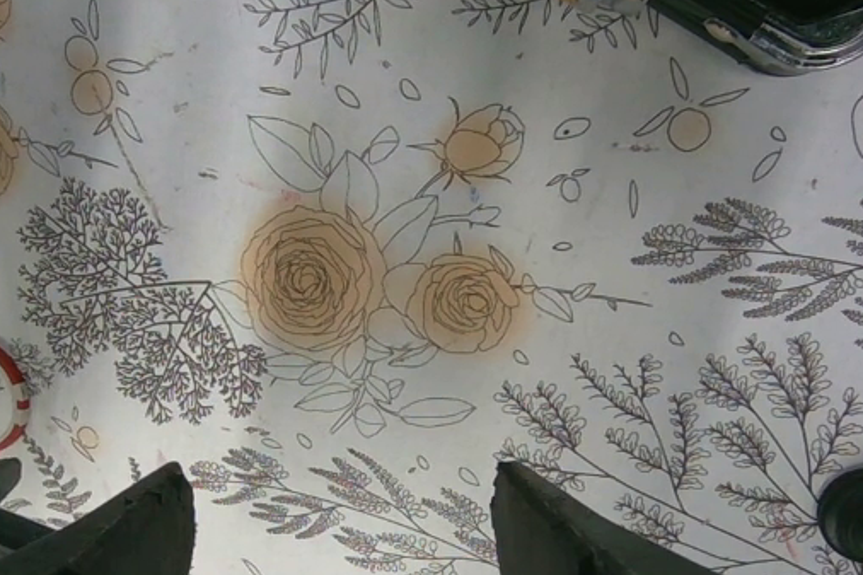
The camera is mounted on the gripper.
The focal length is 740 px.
For alignment with the floral cloth at [382, 236], what lateral step should the arm take? Give it in mm. 10 mm right
What distance is the floral cloth at [382, 236] from the camera at? Give it in mm. 191 mm
